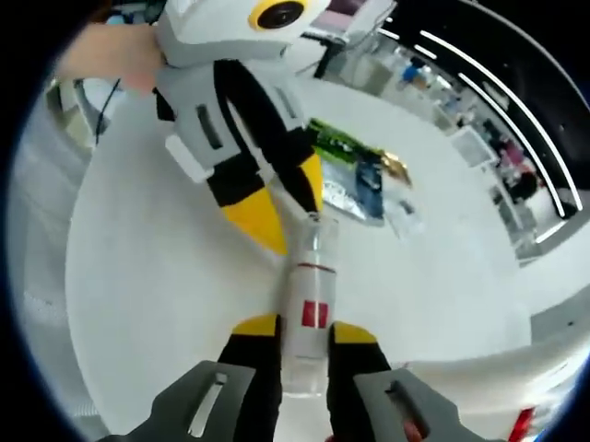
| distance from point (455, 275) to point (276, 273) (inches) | 9.7 |
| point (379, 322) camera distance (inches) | 5.6 |
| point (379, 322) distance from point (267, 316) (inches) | 3.8 |
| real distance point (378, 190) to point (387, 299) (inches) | 5.0 |
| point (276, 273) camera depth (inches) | 5.4 |
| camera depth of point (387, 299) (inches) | 6.2 |
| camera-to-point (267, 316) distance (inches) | 4.0 |
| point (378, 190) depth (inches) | 8.6 |
